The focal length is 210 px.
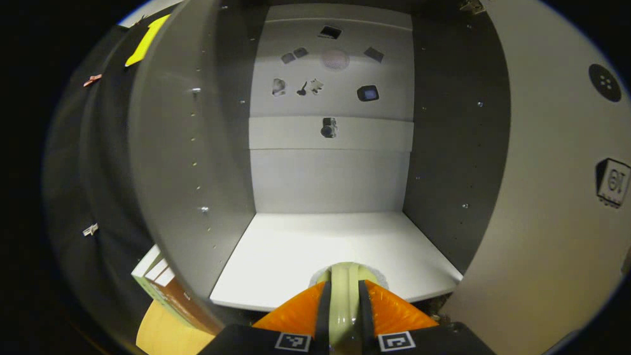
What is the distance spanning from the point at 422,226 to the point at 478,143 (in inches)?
8.78

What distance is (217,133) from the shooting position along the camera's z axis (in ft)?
0.877

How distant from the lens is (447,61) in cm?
23.7

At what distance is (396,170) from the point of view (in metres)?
0.421

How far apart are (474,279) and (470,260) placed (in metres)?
0.033

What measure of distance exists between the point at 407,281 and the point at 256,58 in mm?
539

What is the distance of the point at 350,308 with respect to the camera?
9.1cm

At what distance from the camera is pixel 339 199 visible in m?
0.444

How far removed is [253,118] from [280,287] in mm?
352

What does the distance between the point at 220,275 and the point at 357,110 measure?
1.355ft

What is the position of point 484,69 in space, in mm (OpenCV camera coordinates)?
(206, -164, 156)

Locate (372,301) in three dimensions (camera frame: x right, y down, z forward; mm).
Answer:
(30, 81, 93)

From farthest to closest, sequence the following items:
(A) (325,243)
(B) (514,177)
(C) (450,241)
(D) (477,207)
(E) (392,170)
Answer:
(E) (392,170) > (A) (325,243) > (C) (450,241) > (D) (477,207) > (B) (514,177)

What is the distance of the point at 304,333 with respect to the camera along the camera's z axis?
65 millimetres

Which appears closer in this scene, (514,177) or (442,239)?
(514,177)

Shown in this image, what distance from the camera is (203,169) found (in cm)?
23.5

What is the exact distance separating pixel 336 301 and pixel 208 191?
0.223 metres

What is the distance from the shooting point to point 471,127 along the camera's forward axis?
211 millimetres

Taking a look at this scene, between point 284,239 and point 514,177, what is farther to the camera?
point 284,239

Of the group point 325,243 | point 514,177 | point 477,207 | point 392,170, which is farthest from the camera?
point 392,170

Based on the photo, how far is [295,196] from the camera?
444mm

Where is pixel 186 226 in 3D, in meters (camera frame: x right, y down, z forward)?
(-0.145, 0.059, 0.188)

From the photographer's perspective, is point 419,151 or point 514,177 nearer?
point 514,177
